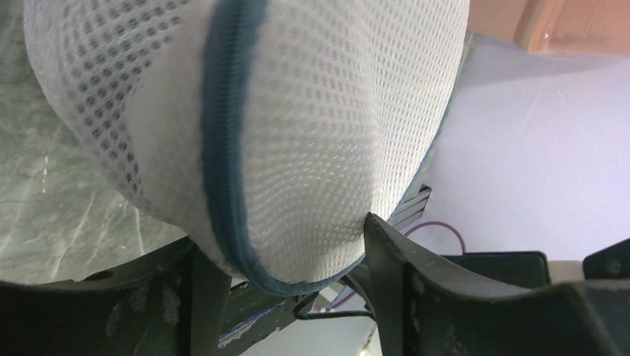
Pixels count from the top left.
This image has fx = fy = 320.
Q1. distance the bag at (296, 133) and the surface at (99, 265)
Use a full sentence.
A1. A straight line from the bag at (296, 133) to the surface at (99, 265) would be 19.1 centimeters long.

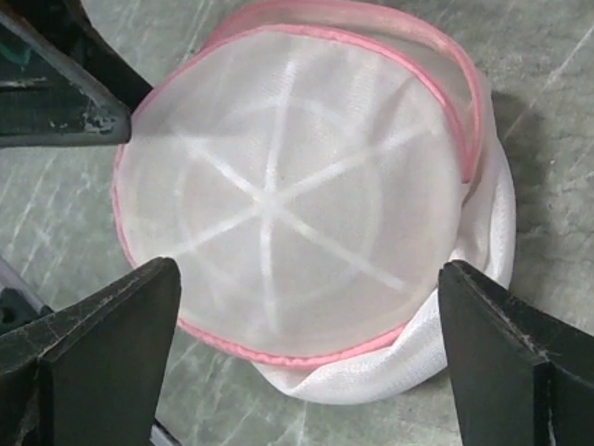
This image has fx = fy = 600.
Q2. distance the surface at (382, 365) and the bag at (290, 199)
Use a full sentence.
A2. A straight line from the surface at (382, 365) to the bag at (290, 199) would be 7.7 centimeters long.

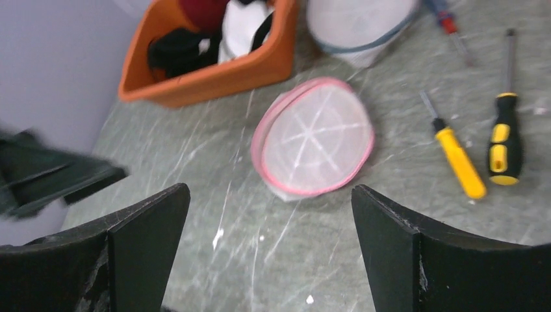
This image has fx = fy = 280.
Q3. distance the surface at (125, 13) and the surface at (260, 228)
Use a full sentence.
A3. A straight line from the surface at (125, 13) to the surface at (260, 228) would be 83.2 centimeters long.

